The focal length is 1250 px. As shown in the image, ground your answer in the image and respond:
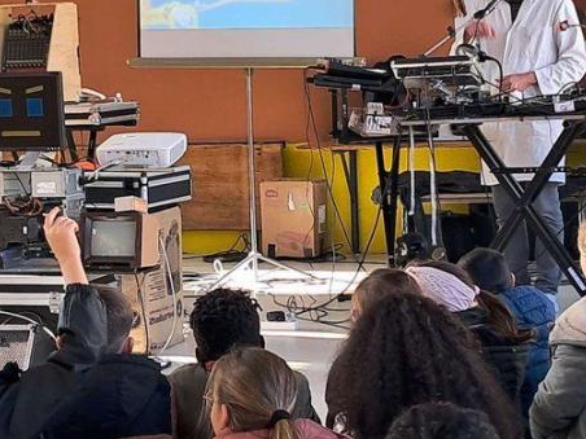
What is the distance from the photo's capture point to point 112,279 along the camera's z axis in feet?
16.0

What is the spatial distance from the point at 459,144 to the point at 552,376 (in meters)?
5.19

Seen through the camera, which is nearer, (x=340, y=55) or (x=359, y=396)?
(x=359, y=396)

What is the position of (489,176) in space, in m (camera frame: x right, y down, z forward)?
(0.86, -0.19, 5.47)

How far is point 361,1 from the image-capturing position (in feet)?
27.3

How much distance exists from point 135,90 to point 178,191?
3427 millimetres

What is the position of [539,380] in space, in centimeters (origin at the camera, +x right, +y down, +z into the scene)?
(62, 40, 313)

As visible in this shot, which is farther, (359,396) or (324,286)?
(324,286)

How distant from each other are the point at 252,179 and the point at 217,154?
1.88 m

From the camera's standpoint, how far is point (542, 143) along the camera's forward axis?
5.40 m

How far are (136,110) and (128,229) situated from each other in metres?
1.26

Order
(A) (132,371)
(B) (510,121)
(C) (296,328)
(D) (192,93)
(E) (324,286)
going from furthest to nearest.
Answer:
(D) (192,93) → (E) (324,286) → (C) (296,328) → (B) (510,121) → (A) (132,371)

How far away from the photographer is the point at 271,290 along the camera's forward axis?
22.1ft

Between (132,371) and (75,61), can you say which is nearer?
(132,371)

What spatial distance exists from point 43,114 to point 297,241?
331 centimetres

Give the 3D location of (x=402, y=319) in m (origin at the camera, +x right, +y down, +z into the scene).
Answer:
(0.19, 0.18, 2.20)

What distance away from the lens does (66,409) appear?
105 inches

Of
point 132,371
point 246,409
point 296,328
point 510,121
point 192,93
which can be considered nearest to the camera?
point 246,409

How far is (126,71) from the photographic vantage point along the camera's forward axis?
8.67 metres

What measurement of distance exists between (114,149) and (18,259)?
0.72m

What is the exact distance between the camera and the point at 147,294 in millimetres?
5101

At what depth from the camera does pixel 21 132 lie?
189 inches

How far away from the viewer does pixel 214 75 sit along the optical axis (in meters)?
8.54
